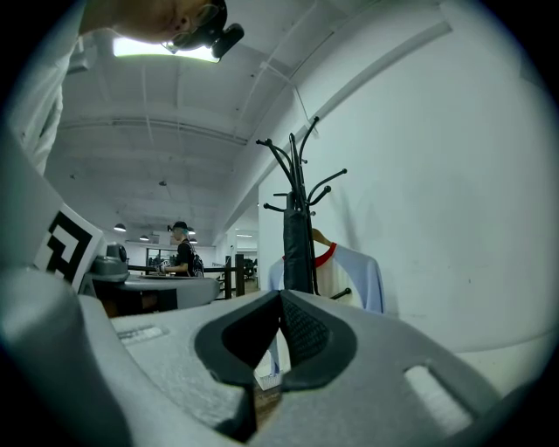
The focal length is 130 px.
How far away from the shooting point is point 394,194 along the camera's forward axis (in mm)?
451

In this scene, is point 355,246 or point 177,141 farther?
point 177,141

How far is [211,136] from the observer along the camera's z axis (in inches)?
88.52

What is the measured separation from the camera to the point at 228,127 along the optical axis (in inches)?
84.52

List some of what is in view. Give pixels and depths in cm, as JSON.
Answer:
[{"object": "umbrella", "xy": [297, 248], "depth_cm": 38.0}]

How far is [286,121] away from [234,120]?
1.426m

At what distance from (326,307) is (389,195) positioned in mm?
616

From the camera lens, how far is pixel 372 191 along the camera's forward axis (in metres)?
0.539

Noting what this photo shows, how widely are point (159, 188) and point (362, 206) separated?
16.851 ft

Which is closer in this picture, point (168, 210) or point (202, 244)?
point (168, 210)

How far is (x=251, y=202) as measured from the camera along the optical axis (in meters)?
2.471

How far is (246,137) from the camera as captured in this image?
2372 mm

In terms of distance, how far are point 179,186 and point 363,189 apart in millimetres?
4837

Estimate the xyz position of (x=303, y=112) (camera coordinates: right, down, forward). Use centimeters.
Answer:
(20.5, -96.9, 94.6)

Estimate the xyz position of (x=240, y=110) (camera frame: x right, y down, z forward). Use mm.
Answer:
(-697, -1993, 1868)

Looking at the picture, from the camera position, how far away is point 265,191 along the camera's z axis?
1.618m

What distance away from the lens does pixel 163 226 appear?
15.786 ft

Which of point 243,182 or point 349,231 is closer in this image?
point 349,231
